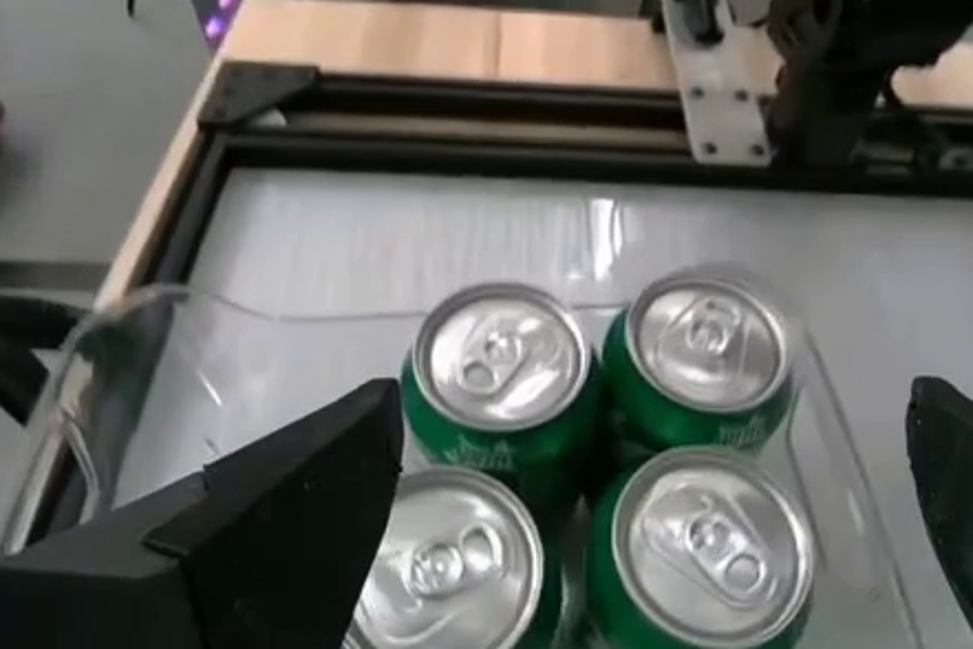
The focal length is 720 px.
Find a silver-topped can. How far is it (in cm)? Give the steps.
Pixel: (501, 378)
Opposite edges: (418, 336), (593, 435)
Span in the image = √((593 − 418)² + (435 − 336)²) = 201 px
Real span ≈ 6.2 cm
Distance from the camera = focal length × real span / span in the image = 720 × 6.2 / 201 = 22.2 cm
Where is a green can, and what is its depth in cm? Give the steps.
Pixel: (702, 552)
Opposite edges: (585, 566), (815, 566)
Span in the image = 815 − 585 = 230 px
Real span ≈ 6.2 cm
Distance from the camera = focal length × real span / span in the image = 720 × 6.2 / 230 = 19.4 cm
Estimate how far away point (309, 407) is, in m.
0.343
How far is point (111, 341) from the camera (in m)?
0.332
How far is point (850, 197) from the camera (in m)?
0.472
